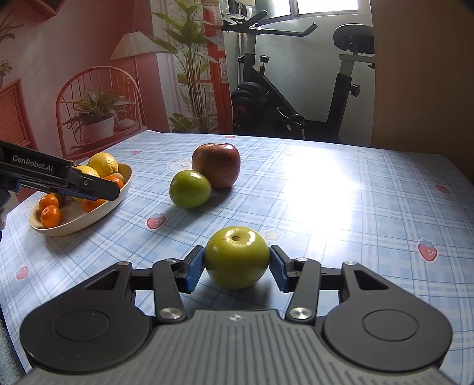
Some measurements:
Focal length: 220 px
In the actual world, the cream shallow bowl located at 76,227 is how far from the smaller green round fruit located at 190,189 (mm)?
Just about 155 millimeters.

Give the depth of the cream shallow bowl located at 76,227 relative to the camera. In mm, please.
I'd say 226 millimeters.

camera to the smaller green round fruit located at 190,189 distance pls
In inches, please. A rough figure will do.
Its depth is about 10 inches.

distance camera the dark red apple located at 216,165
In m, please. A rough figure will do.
Roughly 0.27 meters.

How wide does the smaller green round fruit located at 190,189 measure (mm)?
Maybe 48 millimeters.

